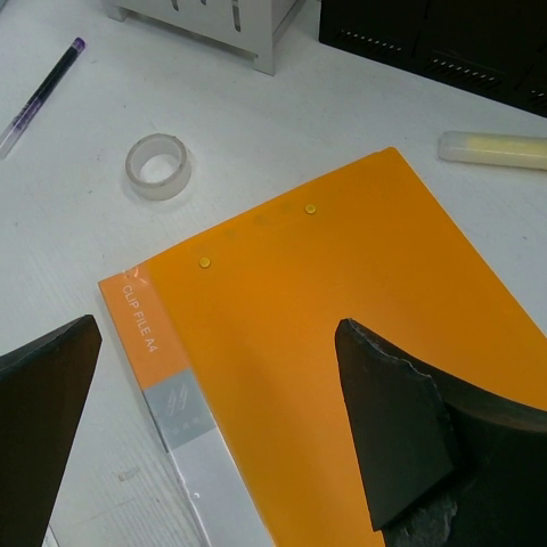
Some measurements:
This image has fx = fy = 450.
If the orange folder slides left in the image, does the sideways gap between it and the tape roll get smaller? Yes.
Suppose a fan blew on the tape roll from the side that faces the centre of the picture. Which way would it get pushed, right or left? Left.
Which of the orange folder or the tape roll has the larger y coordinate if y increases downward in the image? The orange folder.
